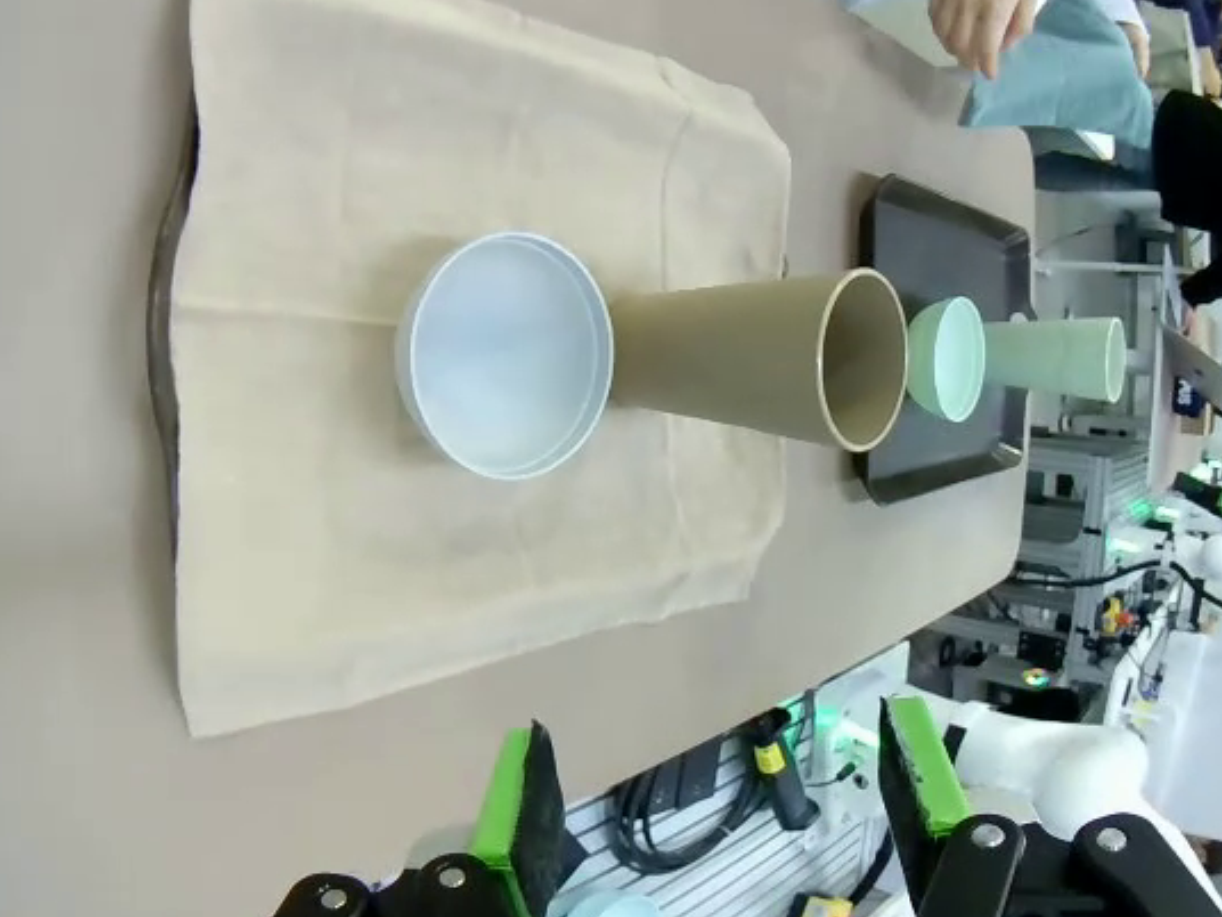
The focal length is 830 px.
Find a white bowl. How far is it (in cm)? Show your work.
Location: (504, 359)
Opposite edges: (504, 233), (504, 480)
Size in the image = 480 - 233 = 247 px
Physical size ≈ 12.0 cm
Distance = focal length · physical size / size in the image = 830 · 12.0 / 247 = 40.3 cm
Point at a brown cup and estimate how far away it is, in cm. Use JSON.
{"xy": [748, 359], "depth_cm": 38.2}
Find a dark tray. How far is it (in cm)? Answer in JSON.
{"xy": [165, 302], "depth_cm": 30.1}
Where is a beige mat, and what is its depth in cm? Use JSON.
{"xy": [404, 115], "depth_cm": 36.7}
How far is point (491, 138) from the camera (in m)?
0.416
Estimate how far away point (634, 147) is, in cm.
49.7
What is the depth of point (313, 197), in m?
0.336
